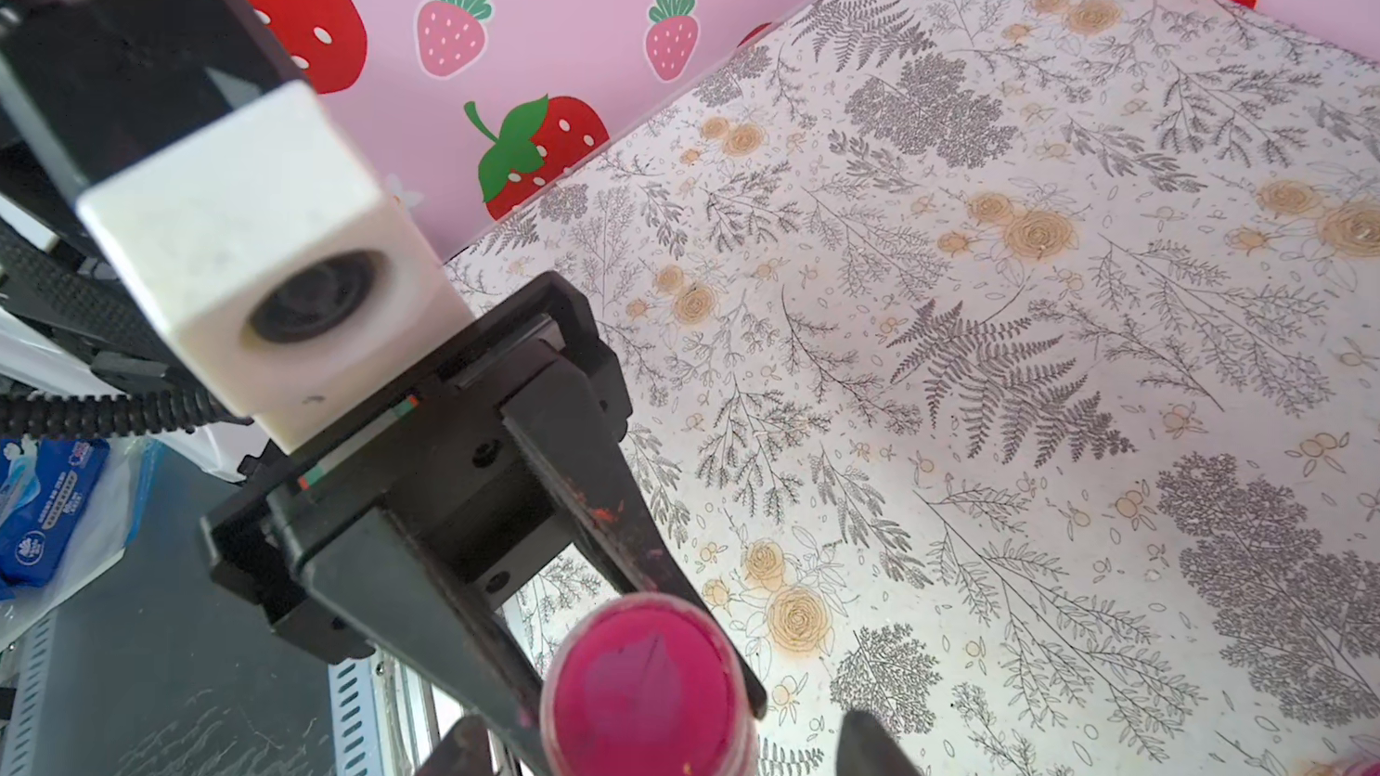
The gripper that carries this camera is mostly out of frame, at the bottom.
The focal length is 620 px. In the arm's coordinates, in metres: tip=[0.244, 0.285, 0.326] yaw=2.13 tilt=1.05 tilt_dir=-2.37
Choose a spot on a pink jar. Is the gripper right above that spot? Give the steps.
Pink jar: pixel (647, 724)
Going straight down, the gripper lands at: (662, 755)
Offset right in the image ≈ -0.001 m
Offset up in the image ≈ 0.004 m
Image right, in the arm's axes = (cos(yaw), sin(yaw)) = (cos(2.13), sin(2.13)) = (-0.531, 0.848)
Image up, in the arm's axes = (-sin(yaw), cos(yaw)) = (-0.848, -0.531)
Move = offset right × image right + offset up × image up = -0.001 × (-0.531, 0.848) + 0.004 × (-0.848, -0.531) = (-0.003, -0.003) m
Goal = tip + move = (0.244, 0.285) + (-0.003, -0.003) = (0.241, 0.282) m
Length of the move = √((-0.003)² + (-0.003)²) = 0.004 m
Lined up (within 0.02 m)? 0.004 < 0.02, so yes
